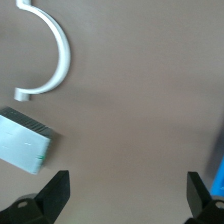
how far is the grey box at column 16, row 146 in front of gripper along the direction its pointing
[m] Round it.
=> About 0.24 m along the axis.
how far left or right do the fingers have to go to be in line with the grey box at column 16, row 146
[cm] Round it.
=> Looks like 25 cm to the left.
